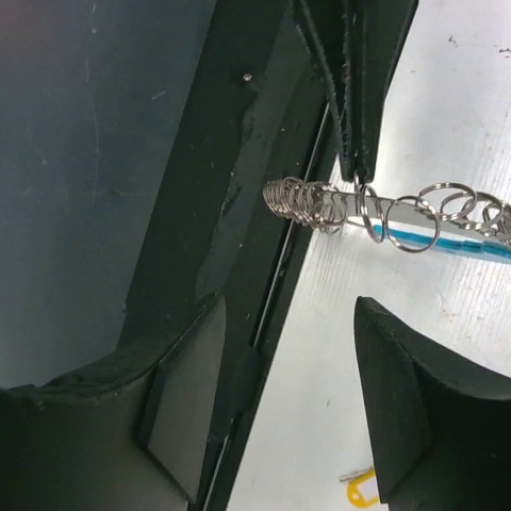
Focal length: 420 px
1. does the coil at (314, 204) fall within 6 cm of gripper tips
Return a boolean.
false
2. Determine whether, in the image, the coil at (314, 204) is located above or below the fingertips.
above
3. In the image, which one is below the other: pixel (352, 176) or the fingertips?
the fingertips
